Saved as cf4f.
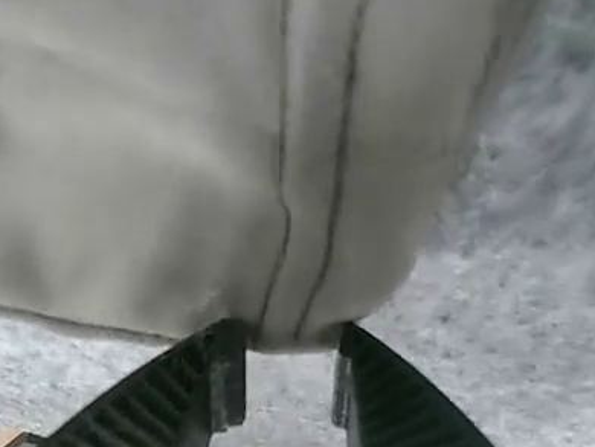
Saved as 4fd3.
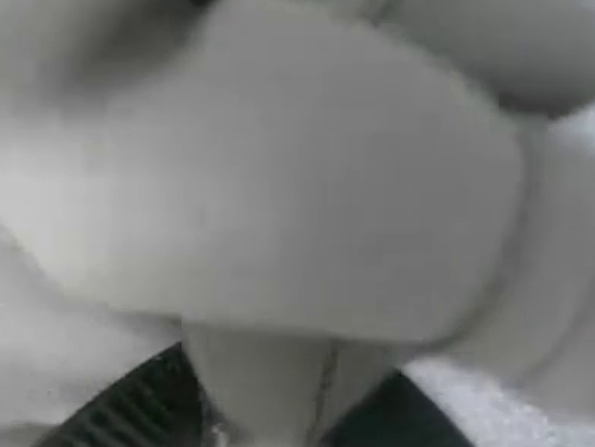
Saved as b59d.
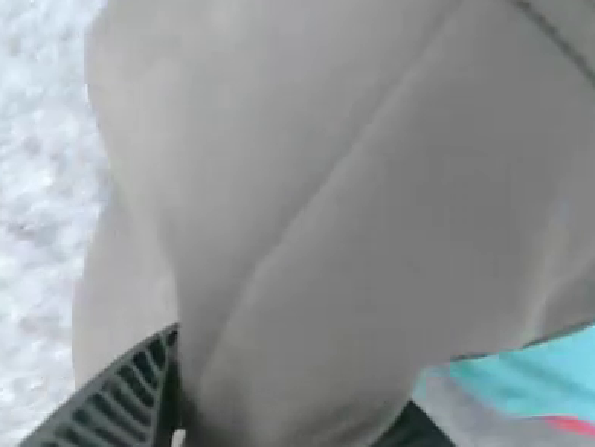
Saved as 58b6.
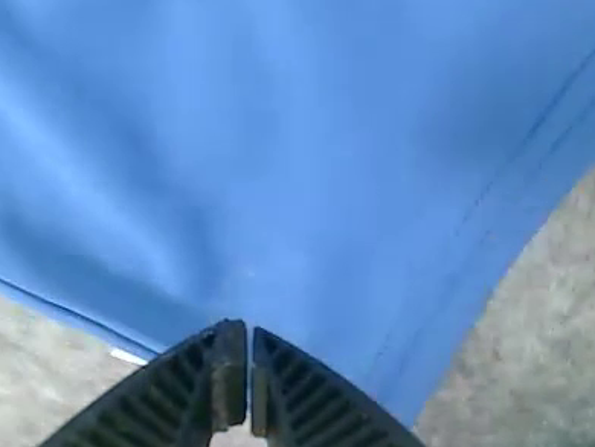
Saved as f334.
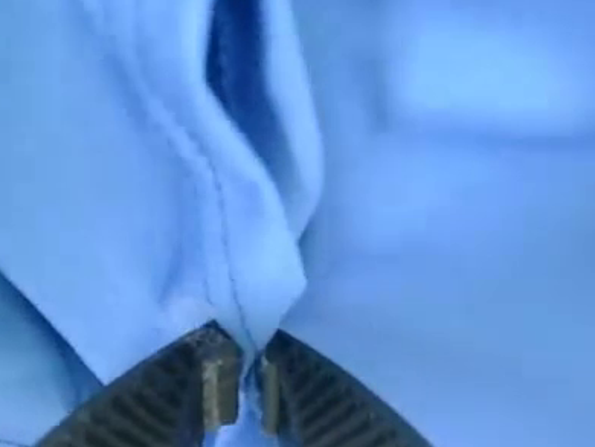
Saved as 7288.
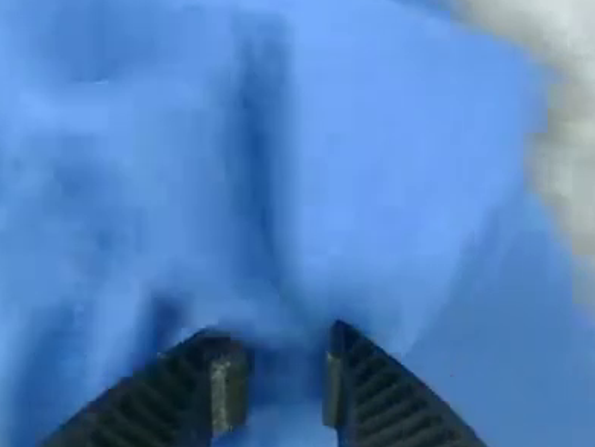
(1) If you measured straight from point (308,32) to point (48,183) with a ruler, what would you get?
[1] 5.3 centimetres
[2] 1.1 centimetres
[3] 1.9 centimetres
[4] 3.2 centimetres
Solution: 1
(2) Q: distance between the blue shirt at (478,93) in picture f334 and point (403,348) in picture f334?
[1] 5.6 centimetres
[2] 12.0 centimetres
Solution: 1
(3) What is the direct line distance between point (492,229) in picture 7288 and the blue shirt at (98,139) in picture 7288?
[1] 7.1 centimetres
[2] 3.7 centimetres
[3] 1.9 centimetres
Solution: 1
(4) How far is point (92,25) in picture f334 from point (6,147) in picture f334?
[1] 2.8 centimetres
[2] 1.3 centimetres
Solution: 1
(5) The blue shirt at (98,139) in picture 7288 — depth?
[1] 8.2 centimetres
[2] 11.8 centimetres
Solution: 2
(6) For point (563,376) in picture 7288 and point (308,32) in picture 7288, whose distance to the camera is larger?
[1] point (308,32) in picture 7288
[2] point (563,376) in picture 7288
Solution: 2
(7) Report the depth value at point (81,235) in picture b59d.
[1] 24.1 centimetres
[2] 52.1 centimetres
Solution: 1
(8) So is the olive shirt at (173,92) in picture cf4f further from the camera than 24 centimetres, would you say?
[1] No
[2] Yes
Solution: 1
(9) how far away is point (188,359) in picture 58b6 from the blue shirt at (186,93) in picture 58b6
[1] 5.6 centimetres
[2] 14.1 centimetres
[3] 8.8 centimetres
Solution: 3
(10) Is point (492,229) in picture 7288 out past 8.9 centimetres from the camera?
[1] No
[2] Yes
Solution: 2
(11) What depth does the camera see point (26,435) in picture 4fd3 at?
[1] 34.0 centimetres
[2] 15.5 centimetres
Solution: 2
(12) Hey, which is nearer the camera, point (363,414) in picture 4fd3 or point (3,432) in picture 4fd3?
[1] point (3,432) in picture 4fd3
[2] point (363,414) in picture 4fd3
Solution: 2
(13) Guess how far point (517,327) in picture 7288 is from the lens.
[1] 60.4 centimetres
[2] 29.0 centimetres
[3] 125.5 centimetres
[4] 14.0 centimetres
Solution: 4
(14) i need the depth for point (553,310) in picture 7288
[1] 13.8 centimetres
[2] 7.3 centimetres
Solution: 1
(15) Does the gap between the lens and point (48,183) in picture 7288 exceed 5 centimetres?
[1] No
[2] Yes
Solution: 2
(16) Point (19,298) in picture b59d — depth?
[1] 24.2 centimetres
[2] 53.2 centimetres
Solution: 1
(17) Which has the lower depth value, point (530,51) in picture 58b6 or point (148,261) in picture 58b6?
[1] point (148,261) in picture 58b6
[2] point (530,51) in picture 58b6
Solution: 2
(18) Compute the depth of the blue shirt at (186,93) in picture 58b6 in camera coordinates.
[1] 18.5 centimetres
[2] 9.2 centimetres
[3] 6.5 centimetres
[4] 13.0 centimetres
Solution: 1
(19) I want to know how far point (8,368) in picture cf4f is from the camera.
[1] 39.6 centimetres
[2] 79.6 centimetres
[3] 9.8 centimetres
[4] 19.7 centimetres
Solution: 4
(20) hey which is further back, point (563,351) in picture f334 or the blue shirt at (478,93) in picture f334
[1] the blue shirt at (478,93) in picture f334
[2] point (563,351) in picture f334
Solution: 2
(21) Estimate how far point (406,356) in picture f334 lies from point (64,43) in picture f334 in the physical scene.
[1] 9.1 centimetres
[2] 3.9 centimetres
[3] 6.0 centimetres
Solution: 1
